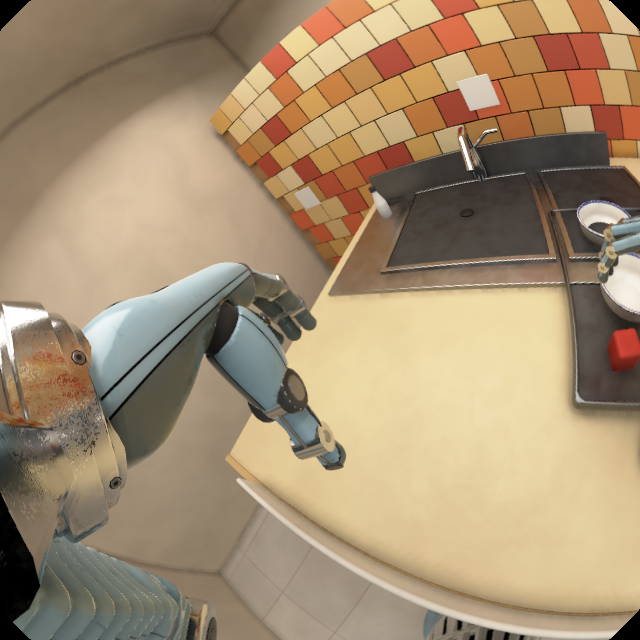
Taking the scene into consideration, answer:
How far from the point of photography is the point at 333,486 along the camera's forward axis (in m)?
0.405

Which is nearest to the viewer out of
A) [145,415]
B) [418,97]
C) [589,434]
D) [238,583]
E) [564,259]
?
[145,415]

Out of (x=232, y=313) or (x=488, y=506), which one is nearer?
(x=232, y=313)

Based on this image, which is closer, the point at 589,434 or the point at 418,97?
the point at 589,434

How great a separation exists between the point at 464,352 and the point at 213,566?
6.508 feet

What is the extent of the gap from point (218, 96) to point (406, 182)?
1.309 meters

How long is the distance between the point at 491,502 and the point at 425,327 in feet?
1.193

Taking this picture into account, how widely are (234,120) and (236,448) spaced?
57.37 inches

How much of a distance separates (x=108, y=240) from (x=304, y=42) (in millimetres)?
1148

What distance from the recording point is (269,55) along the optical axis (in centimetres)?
66.4

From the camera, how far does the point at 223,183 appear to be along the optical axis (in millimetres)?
1222

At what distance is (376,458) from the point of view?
0.399 m

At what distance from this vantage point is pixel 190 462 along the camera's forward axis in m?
1.100

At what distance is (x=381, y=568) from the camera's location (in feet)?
0.796

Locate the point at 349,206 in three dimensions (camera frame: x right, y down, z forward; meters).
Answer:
(0.153, -0.588, 1.254)

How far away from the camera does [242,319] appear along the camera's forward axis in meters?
0.105

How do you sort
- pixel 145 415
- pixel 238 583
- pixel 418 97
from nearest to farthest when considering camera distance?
1. pixel 145 415
2. pixel 418 97
3. pixel 238 583

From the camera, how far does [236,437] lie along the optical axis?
130.6 centimetres

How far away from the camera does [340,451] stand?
0.460ft

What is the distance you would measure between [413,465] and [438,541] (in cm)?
13.6

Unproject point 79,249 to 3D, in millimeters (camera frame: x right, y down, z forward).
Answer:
(-1020, -299, 738)

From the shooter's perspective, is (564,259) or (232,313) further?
(564,259)

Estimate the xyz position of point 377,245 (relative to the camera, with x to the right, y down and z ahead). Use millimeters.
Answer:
(186, -242, 806)
